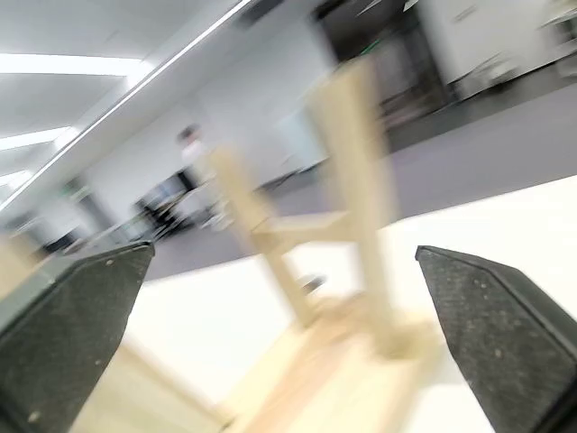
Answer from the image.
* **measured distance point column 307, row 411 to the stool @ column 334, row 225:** 15.1 cm
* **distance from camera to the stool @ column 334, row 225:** 20.3 cm
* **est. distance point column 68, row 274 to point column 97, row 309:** 1.3 cm
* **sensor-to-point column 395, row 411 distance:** 19.0 cm
